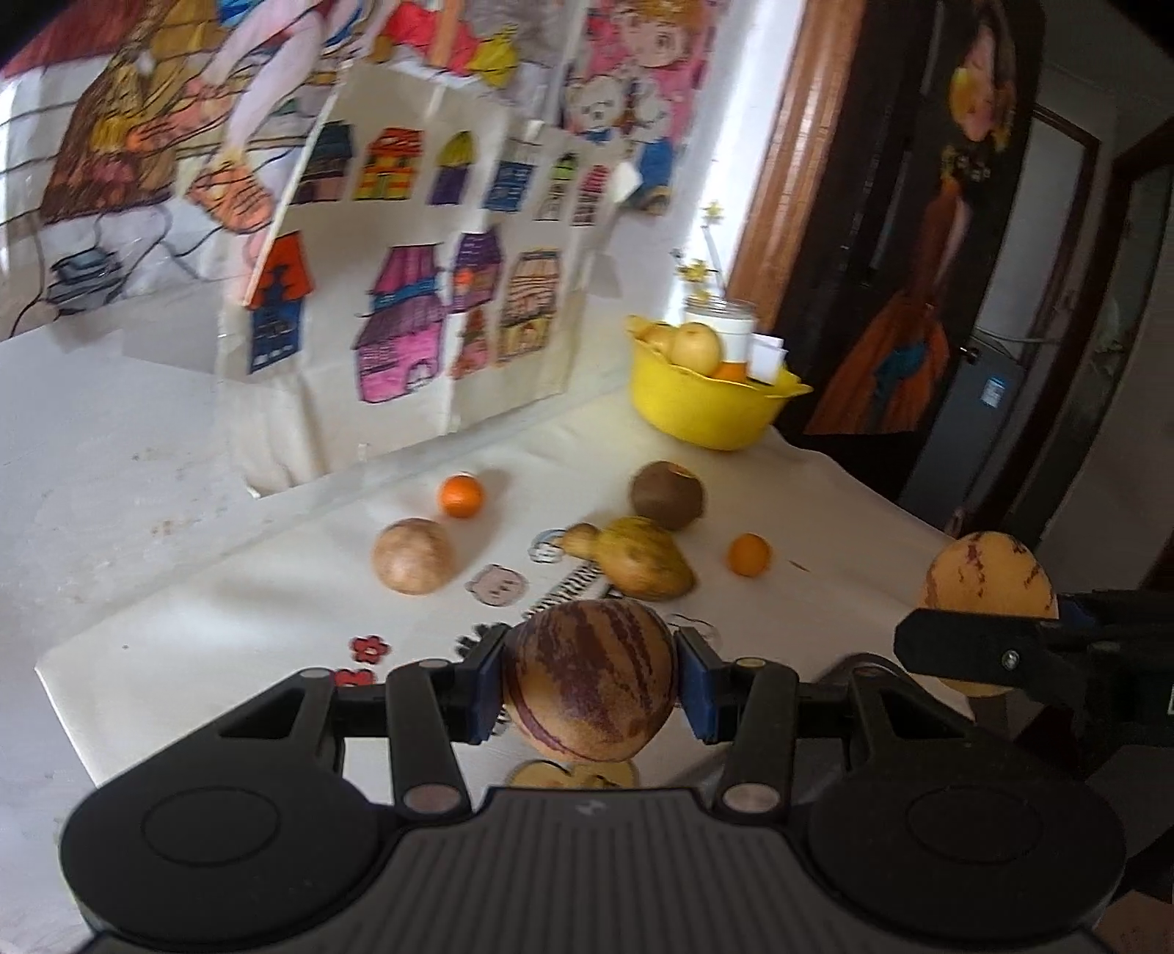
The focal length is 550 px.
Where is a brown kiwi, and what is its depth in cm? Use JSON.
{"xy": [668, 496], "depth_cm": 43.2}
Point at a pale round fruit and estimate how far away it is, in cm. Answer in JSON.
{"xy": [413, 556], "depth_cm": 30.6}
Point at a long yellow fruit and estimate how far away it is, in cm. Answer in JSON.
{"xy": [646, 558], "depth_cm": 34.7}
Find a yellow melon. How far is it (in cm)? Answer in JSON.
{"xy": [991, 580], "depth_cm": 12.4}
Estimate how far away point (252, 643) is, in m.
0.253
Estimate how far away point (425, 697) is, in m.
0.090
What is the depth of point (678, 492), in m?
0.433
